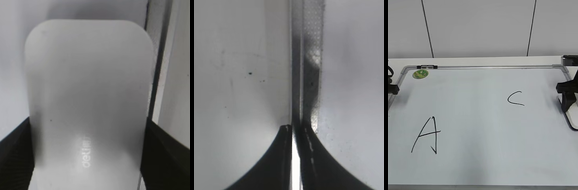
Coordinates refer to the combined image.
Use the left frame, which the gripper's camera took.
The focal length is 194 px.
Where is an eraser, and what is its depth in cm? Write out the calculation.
Position in the image: (87, 103)
Endpoints: (29, 104), (147, 104)
Size in pixels = 147 - 29 = 118 px
Real size ≈ 5.9 cm
Distance from the camera = focal length * real size / size in pixels = 194 * 5.9 / 118 = 9.7 cm
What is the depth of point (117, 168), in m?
0.11
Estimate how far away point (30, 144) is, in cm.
10.3
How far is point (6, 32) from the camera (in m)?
0.13
